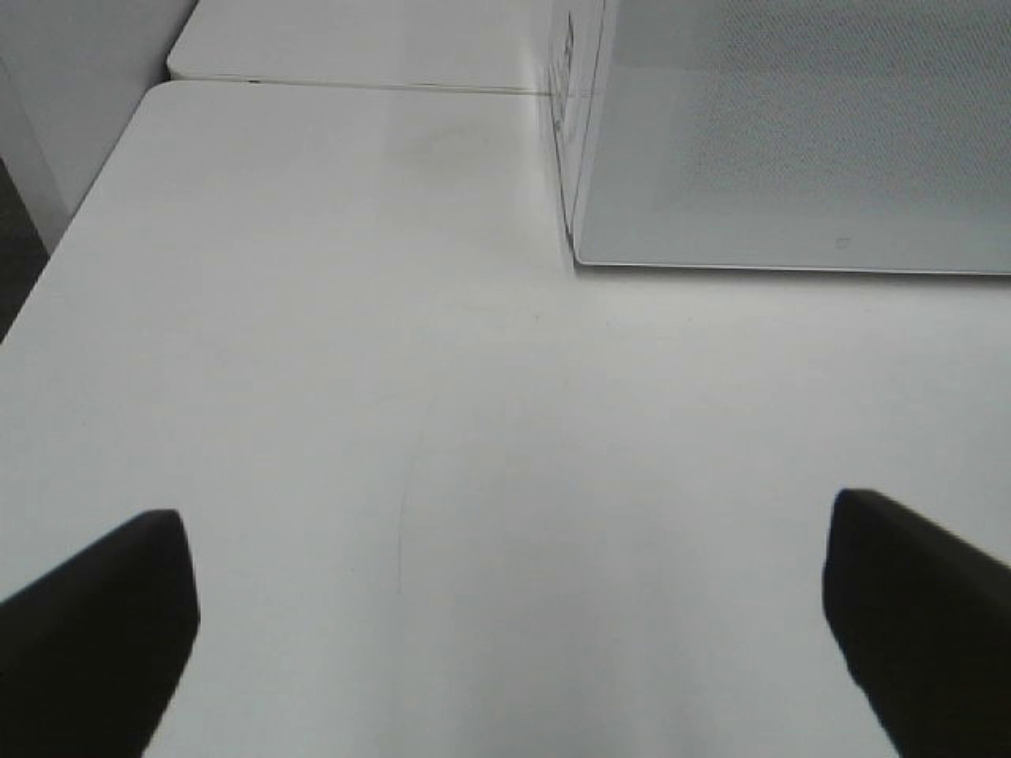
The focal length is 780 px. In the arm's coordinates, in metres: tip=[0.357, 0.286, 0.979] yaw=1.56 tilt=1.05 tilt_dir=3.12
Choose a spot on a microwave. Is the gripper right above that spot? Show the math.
Microwave: pixel (823, 135)
Where the gripper would land: below the picture
Gap right in the picture ~ 0.192 m
Gap up in the picture ~ 0.331 m
Picture right, in the arm's axes = (cos(yaw), sin(yaw)) = (cos(1.56), sin(1.56)) = (0.011, 1.000)
Picture up, in the arm's axes = (-sin(yaw), cos(yaw)) = (-1.000, 0.011)
Move = gap right * picture right + gap up * picture up = 0.192 * (0.011, 1.000) + 0.331 * (-1.000, 0.011) = (-0.329, 0.196) m
Target = tip + move = (0.357, 0.286) + (-0.329, 0.196) = (0.028, 0.482) m
Length of the move = sqrt((-0.329)**2 + 0.196**2) = 0.383 m
Lined up (within 0.02 m)? 0.383 >= 0.02, so no
